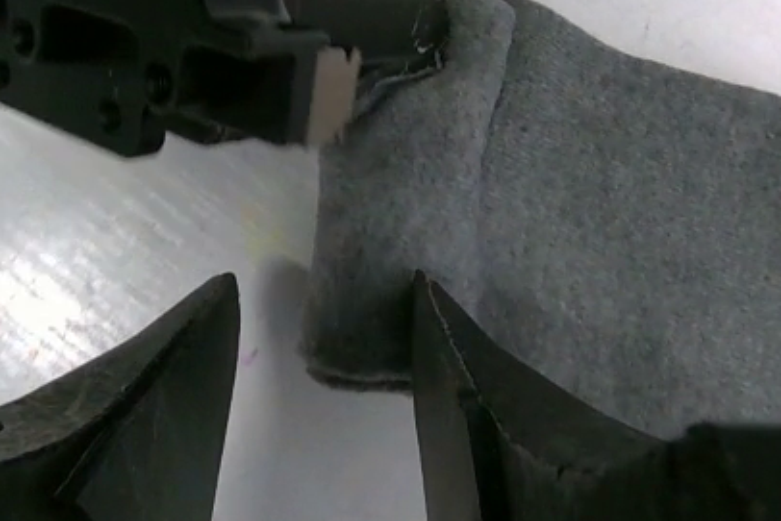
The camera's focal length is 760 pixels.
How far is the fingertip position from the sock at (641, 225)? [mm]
77 mm
